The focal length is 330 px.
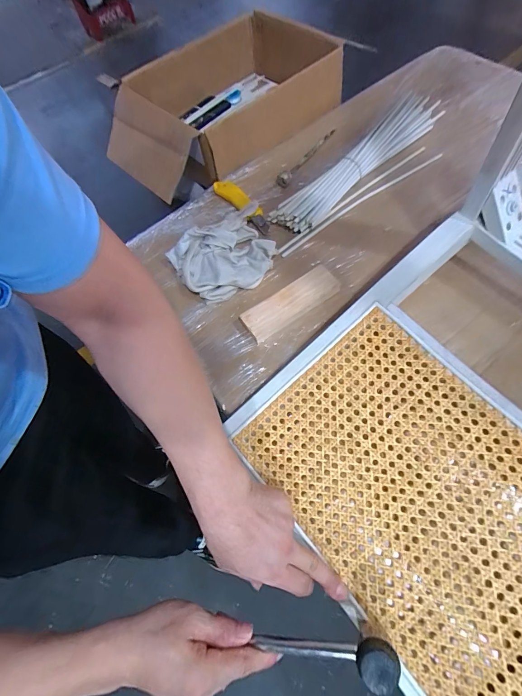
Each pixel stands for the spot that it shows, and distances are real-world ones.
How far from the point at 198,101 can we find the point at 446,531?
109.6cm

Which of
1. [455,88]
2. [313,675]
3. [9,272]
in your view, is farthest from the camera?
[313,675]

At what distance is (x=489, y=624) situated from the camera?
13.15 inches

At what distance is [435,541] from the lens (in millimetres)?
368

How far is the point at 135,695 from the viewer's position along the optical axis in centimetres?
93.9

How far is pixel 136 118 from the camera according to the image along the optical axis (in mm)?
731

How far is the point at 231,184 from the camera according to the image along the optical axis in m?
0.681

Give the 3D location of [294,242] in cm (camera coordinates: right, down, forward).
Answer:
(6.1, -19.3, 60.7)

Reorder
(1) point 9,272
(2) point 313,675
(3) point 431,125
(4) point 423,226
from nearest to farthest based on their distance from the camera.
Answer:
(1) point 9,272 → (4) point 423,226 → (3) point 431,125 → (2) point 313,675

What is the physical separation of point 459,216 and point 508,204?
5.7 cm

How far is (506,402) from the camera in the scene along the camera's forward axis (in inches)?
15.62

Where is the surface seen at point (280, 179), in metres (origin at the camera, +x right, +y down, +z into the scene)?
(0.040, -0.340, 0.671)

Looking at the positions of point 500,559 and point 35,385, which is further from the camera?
point 35,385

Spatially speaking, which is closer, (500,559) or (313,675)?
(500,559)

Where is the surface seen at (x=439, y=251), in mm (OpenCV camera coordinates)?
(251, -135, 465)

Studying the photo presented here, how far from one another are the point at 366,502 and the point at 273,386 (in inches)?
7.20

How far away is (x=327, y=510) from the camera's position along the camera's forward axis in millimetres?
408

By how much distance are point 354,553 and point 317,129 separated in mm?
826

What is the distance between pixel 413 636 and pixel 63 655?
34.5 centimetres

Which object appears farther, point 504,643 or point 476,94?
point 476,94

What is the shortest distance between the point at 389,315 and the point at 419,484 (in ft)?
0.707

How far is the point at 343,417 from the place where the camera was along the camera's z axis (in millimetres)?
431

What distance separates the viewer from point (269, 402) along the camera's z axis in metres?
0.459
